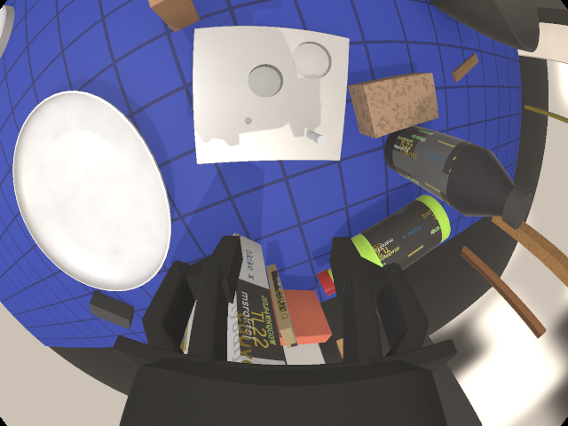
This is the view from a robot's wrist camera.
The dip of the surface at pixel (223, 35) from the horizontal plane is 0°.
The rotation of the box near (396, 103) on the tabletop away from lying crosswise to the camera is 20°.
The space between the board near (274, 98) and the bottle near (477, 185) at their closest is 5.9 cm.
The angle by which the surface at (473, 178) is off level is 61°.
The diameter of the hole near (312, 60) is 3.4 cm.
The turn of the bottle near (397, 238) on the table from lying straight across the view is 27°.
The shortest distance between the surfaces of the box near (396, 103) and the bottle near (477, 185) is 0.5 cm.
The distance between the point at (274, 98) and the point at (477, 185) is 16.6 cm.
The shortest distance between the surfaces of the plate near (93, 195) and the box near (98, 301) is 4.3 cm.
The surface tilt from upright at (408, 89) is 90°.
